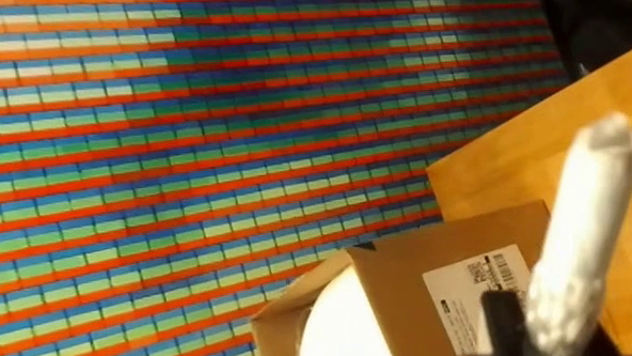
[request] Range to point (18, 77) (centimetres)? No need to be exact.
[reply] 117 cm
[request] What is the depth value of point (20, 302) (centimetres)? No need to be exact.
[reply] 108 cm
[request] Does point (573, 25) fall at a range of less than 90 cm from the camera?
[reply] no
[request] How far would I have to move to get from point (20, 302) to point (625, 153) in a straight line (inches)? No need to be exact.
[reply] 42 in
